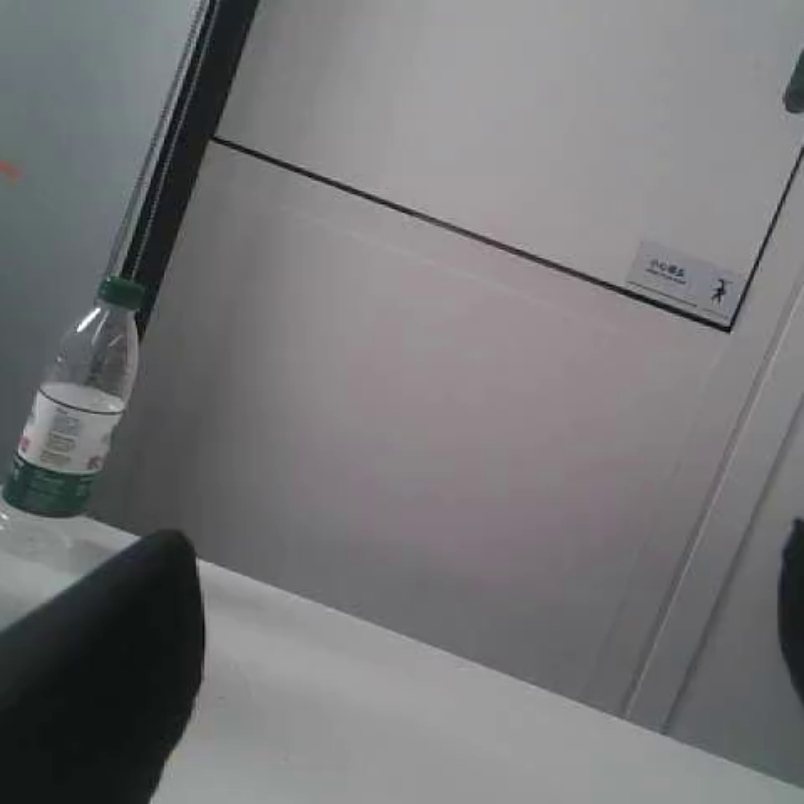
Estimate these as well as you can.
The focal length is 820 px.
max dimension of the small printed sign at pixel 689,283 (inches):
5.2
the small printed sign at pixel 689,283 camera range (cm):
99.9
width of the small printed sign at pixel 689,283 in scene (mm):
62
